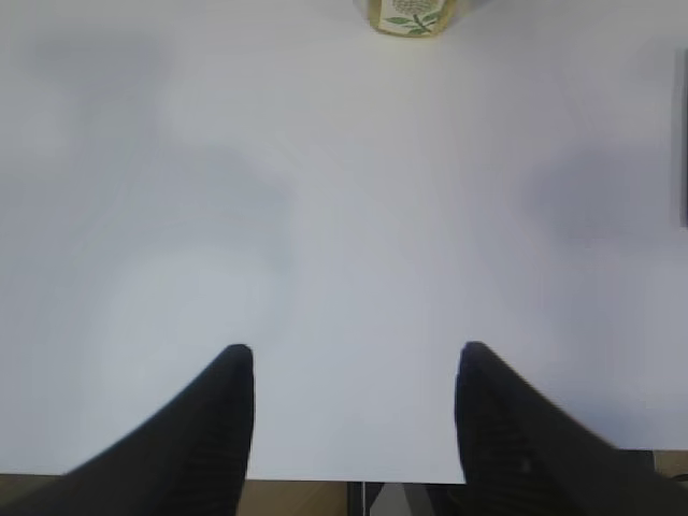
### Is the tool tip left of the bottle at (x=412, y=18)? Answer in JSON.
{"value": true}

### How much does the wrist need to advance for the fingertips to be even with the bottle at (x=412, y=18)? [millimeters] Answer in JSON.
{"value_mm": 286}

